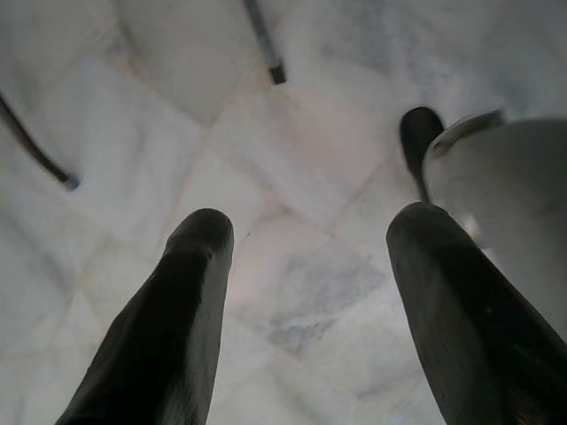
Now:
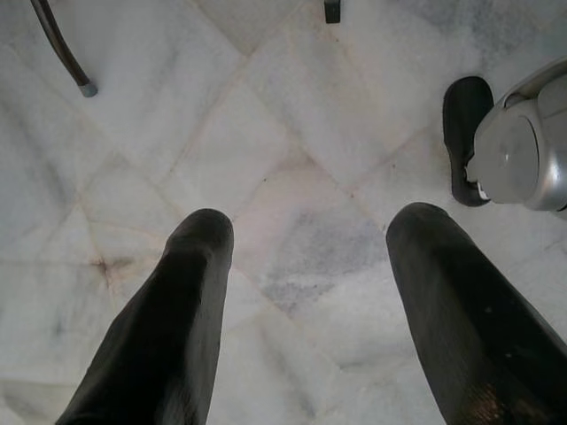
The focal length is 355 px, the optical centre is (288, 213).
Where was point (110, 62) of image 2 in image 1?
[85, 155]
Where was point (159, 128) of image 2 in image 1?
[141, 206]
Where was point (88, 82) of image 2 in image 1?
[69, 177]
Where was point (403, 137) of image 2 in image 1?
[368, 172]
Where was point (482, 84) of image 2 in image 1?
[428, 112]
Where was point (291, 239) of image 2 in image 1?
[285, 285]
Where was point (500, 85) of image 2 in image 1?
[445, 109]
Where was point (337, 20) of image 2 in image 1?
[284, 80]
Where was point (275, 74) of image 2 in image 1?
[238, 138]
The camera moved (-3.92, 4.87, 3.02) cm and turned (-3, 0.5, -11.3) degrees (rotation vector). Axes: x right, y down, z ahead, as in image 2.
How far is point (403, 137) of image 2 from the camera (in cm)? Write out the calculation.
Same point in image 1: (368, 172)
Lens distortion: small
With the camera's turn undone = (368, 172) rotated by (3, -0.5, 11.3) degrees = (374, 170)
Shift in y = 170 − 137 = 33 px
Pixels from centre = 170 − 213 = -43 px
Depth = (focal length × move down − pixels from centre × move ahead) / shift = (355 × 4.87 − (-43) × 3.02) / 33 = (1728.85 − (-129.86)) / 33 = 1858.71 / 33 = 56.3 cm
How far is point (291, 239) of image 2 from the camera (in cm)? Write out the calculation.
Same point in image 1: (285, 285)
Lens distortion: small
With the camera's turn undone = (285, 285) rotated by (3, -0.5, 11.3) degrees = (270, 264)
Shift in y = 264 − 239 = 25 px
Pixels from centre = 264 − 213 = 51 px
Depth = (focal length × move down − pixels from centre × move ahead) / shift = (355 × 4.87 − 51 × 3.02) / 25 = (1728.85 − 154.02) / 25 = 1574.83 / 25 = 63.0 cm
